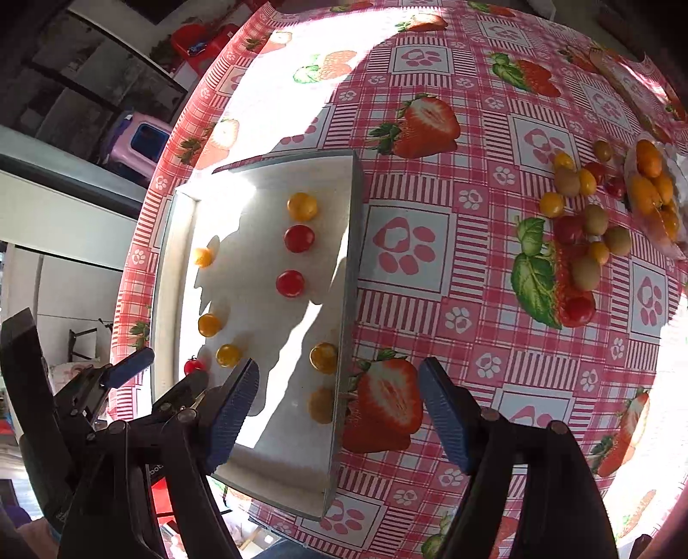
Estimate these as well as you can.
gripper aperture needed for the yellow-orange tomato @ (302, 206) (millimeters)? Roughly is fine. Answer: 24mm
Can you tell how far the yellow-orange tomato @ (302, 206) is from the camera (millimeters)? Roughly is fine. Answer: 202mm
